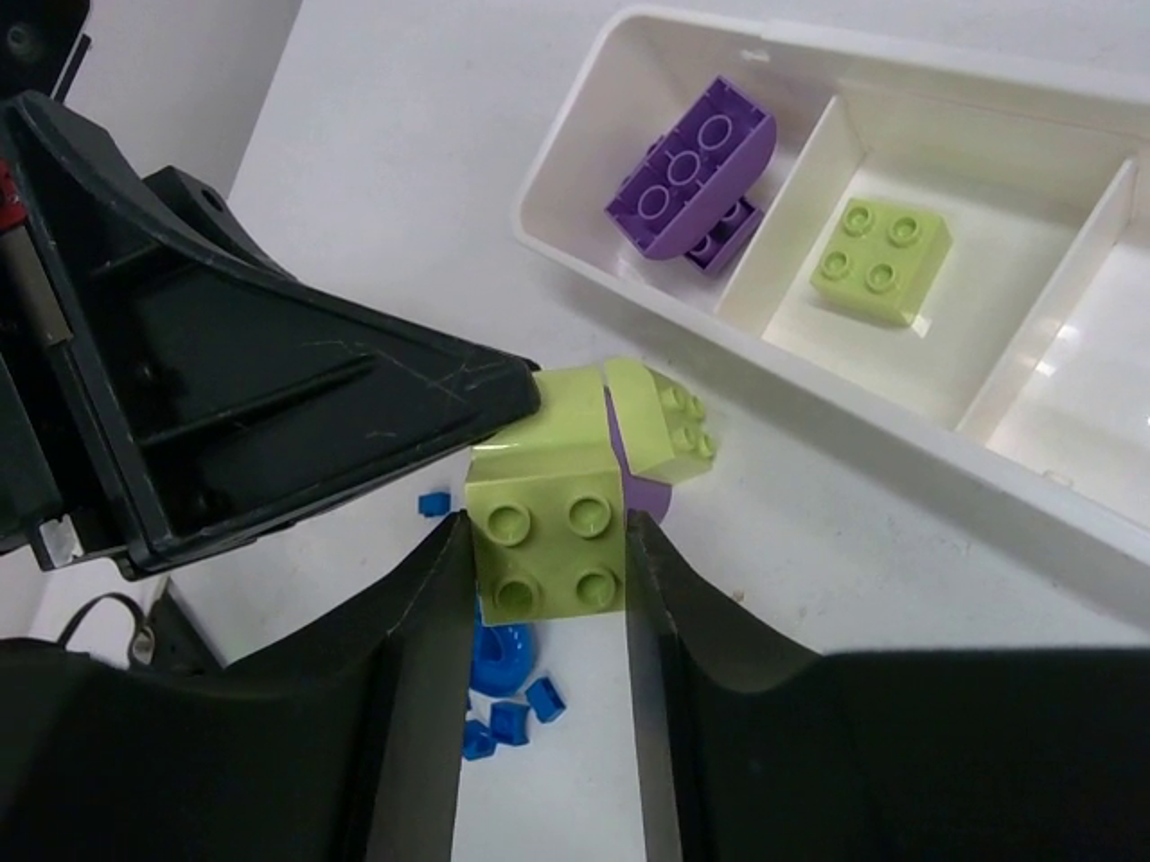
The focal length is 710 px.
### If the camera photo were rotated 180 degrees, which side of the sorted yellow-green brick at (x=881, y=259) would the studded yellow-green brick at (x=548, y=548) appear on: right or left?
right

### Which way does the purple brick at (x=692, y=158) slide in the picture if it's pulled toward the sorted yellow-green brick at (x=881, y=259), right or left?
right

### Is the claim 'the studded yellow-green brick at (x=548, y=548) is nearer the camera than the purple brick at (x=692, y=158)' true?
yes

